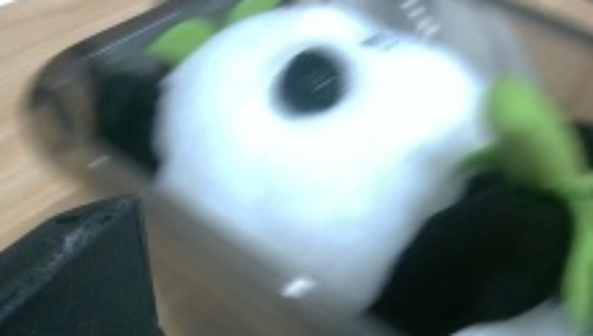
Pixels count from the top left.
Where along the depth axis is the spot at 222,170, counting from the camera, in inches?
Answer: Around 6.7 in.
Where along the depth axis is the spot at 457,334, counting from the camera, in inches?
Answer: Around 6.1 in.
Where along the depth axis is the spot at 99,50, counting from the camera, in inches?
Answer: Around 8.0 in.
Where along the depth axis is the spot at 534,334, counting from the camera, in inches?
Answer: Around 5.8 in.
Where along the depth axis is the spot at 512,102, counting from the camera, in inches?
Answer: Around 5.6 in.
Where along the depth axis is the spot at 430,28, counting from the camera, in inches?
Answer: Around 9.7 in.
